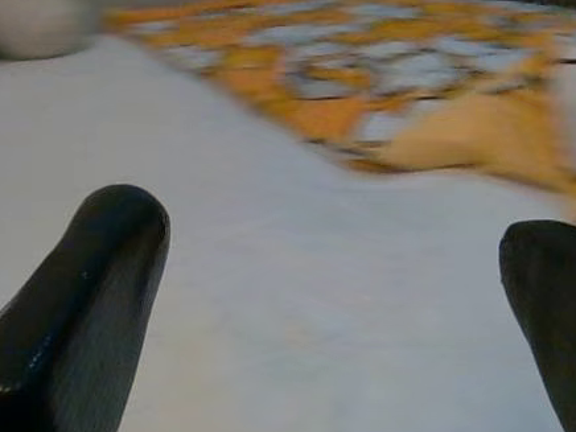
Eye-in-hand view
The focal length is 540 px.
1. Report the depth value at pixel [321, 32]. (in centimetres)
101.2 centimetres.
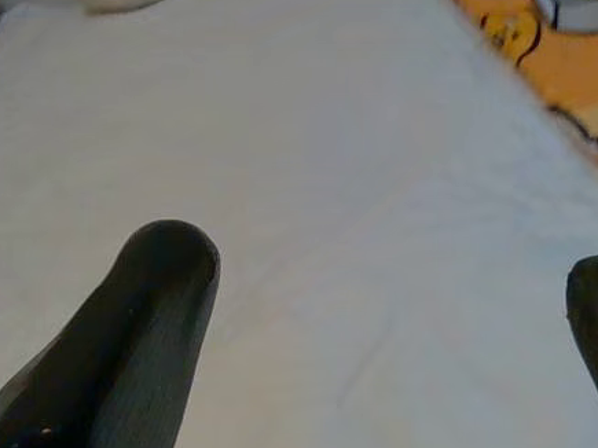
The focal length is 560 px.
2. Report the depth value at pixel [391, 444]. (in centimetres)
28.2 centimetres.
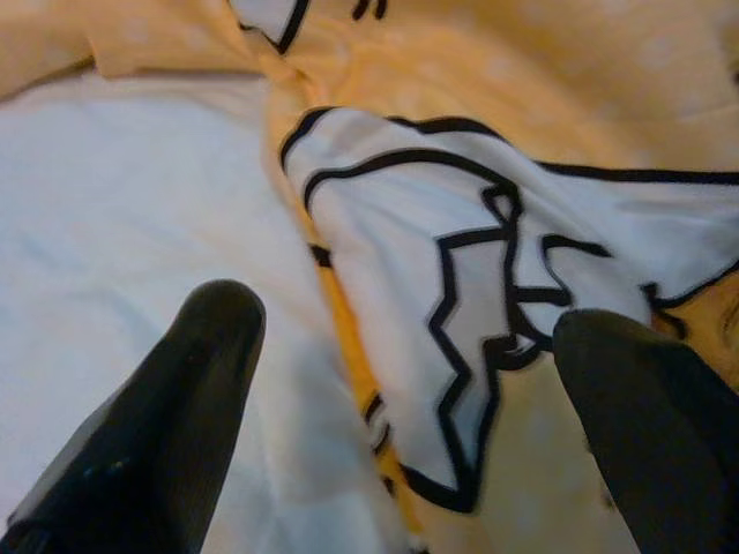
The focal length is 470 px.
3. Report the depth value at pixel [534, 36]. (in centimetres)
18.0 centimetres.
